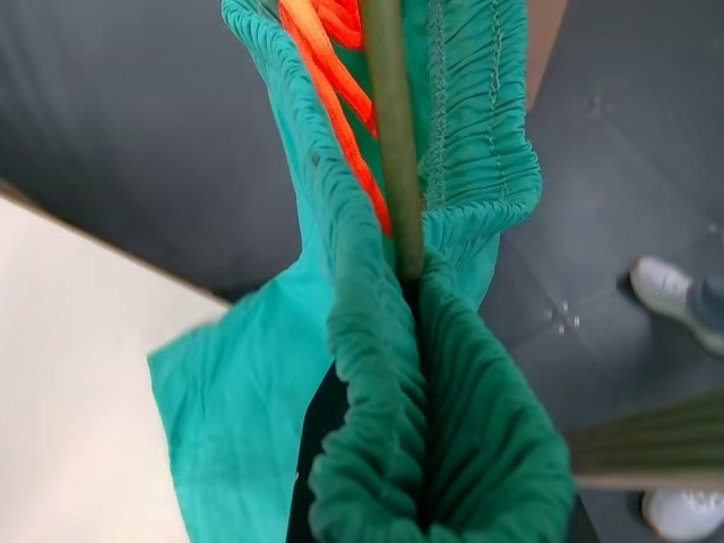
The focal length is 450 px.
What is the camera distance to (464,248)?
11.5cm

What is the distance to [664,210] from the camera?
1037 millimetres

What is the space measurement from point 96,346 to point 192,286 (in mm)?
74

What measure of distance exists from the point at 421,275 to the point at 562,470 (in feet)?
0.128

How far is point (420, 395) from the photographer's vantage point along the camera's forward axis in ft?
0.225

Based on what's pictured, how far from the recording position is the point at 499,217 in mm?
115

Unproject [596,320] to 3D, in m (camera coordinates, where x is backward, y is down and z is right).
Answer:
(-0.984, 0.106, 0.528)

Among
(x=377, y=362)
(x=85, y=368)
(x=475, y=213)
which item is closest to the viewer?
(x=377, y=362)

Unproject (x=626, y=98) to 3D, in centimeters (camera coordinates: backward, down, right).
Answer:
(-116.3, -45.5, 70.3)

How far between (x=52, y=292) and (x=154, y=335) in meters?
0.095

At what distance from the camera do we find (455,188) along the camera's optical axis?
131mm

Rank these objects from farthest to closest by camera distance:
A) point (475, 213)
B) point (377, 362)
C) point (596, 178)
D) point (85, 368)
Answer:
point (596, 178), point (85, 368), point (475, 213), point (377, 362)

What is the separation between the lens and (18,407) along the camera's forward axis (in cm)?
28.9

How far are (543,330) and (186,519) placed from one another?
90.3 centimetres

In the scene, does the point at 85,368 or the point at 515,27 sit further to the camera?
the point at 85,368

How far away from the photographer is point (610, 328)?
97.4cm

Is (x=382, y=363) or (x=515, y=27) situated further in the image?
(x=515, y=27)

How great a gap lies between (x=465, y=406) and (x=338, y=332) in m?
0.022

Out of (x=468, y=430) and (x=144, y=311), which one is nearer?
(x=468, y=430)

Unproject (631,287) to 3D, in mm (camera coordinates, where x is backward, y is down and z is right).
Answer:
(-1005, 34, 619)

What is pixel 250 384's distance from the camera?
221mm

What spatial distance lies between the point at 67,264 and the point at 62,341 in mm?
64

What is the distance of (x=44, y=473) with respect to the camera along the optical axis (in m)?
0.270
